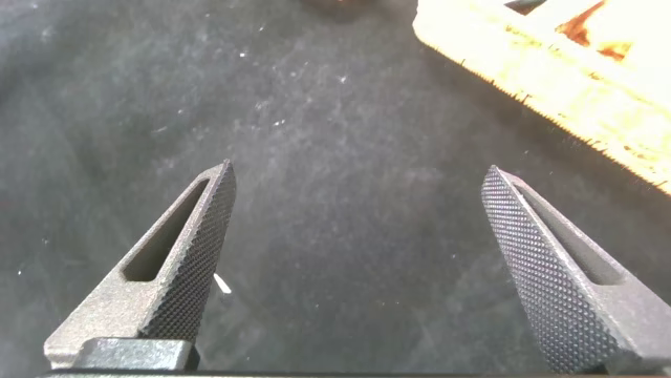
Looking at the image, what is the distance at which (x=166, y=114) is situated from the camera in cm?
34.2

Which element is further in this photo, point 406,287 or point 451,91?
point 451,91

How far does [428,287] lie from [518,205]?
5.76 inches

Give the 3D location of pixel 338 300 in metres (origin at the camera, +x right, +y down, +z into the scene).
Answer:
(0.004, 0.079, 0.249)

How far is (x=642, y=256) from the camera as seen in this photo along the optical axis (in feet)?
0.731

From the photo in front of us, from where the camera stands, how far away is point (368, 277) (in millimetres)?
251

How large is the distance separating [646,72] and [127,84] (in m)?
0.469

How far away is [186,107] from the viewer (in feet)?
1.117

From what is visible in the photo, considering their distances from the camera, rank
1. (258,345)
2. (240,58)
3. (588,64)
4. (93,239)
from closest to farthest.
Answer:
1. (588,64)
2. (258,345)
3. (93,239)
4. (240,58)

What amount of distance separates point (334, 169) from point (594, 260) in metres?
0.211

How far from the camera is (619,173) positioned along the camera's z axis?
24.3 cm

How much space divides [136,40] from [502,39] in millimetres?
386

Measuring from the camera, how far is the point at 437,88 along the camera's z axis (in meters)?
0.295

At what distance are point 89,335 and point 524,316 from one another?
240 mm

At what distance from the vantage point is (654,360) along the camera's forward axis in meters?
0.066

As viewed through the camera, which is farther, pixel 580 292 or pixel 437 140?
pixel 437 140

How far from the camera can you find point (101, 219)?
312 millimetres

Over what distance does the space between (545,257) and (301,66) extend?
29.1 centimetres

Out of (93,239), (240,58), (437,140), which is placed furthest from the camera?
(240,58)

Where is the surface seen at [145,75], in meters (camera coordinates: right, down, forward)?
(-0.205, -0.128, 0.367)

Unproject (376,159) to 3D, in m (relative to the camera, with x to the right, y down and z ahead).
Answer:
(0.036, -0.028, 0.282)

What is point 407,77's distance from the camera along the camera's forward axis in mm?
305
